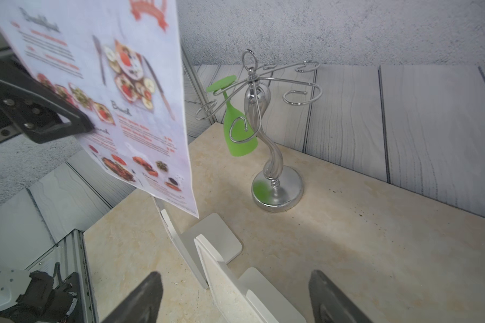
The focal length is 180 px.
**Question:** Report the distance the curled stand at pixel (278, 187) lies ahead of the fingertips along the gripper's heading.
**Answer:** 36.8 centimeters

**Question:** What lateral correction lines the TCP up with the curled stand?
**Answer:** right: 11.2 centimeters

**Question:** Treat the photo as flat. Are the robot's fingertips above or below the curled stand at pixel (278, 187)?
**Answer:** below

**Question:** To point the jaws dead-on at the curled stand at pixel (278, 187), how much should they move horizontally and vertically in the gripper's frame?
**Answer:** right: 11.2 centimeters / down: 17.3 centimeters

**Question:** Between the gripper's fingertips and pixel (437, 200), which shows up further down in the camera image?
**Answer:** the gripper's fingertips

